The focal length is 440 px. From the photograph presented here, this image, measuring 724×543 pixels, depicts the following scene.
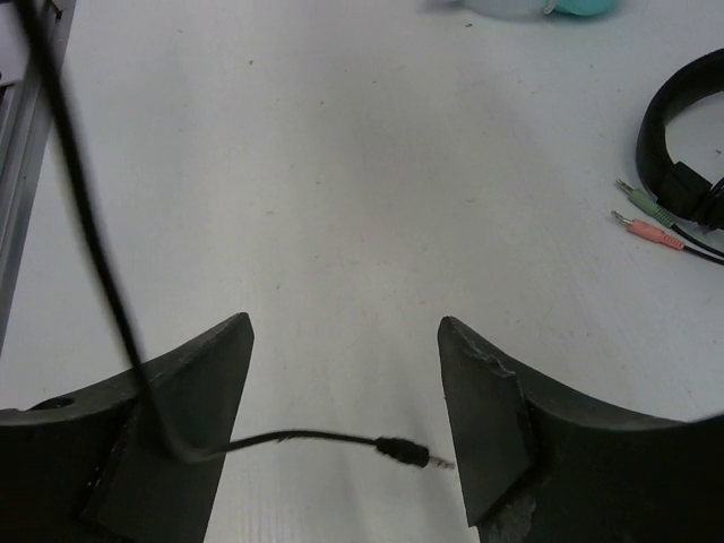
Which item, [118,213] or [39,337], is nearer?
[39,337]

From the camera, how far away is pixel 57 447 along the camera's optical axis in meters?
0.055

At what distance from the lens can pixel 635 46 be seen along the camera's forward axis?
38.2 centimetres

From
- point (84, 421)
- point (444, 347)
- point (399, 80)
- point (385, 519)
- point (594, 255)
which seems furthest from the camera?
point (399, 80)

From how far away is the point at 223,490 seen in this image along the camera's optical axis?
0.244 metres

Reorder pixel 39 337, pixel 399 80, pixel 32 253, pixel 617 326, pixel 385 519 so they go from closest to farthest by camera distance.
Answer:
1. pixel 385 519
2. pixel 617 326
3. pixel 39 337
4. pixel 32 253
5. pixel 399 80

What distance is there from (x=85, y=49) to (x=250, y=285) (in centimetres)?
40.2

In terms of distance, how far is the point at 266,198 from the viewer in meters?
0.348

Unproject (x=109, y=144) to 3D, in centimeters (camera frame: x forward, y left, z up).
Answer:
(40.7, 23.5, 12.4)

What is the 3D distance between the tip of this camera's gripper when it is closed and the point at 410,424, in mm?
124

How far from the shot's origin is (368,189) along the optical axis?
1.115ft

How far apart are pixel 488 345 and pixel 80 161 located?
1.396 ft

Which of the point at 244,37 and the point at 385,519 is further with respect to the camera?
the point at 244,37

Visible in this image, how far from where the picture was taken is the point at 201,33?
0.483 metres

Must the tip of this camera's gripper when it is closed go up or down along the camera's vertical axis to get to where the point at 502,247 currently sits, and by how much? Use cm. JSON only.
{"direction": "up", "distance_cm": 3.8}

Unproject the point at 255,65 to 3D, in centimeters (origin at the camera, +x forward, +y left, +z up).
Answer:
(44.0, 10.7, 21.3)

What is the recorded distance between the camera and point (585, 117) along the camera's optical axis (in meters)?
0.349

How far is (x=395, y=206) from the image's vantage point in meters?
0.328

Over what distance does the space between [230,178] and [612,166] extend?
29.5cm

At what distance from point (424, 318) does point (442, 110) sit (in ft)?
0.633

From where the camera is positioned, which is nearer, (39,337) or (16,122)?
(39,337)

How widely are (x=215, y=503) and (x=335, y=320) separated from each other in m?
0.124

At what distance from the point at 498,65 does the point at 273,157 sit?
0.712 feet

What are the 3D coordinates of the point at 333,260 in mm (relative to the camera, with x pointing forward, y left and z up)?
(311, 20, 12)

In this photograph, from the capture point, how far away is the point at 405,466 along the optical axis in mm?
239

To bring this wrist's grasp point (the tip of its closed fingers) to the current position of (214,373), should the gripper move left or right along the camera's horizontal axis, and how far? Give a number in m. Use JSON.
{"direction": "left", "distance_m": 0.031}

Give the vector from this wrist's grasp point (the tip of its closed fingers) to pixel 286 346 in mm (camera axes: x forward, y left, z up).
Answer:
(133, 42, -27)
